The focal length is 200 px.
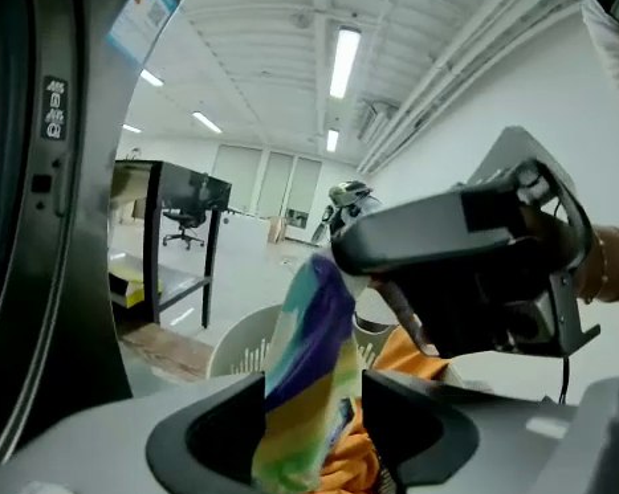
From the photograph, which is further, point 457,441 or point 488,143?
point 488,143

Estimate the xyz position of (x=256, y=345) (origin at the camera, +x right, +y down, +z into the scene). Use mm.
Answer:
(-88, 157, 296)

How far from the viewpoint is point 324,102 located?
3.075m

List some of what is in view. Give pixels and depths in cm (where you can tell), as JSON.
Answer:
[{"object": "basket", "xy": [237, 346], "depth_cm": 25.9}, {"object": "desk", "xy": [172, 227]}, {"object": "striped cloth", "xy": [312, 376]}, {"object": "orange garment", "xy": [351, 458]}]

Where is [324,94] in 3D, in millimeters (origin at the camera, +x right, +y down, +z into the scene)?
(199, -2403, 2827)

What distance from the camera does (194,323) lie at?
1133 millimetres

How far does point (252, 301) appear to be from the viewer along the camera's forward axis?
166.7 centimetres

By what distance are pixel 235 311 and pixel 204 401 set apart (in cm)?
152.3

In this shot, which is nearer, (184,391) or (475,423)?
(475,423)

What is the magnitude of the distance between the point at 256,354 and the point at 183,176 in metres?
0.637

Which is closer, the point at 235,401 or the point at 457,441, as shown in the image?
the point at 457,441

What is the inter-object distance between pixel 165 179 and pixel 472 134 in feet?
7.713

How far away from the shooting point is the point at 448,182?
1.786 m

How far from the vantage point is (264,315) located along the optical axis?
0.979 ft

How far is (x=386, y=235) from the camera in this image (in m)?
0.067

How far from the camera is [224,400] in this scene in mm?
55

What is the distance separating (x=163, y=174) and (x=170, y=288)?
501 millimetres

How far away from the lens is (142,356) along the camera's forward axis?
0.430m
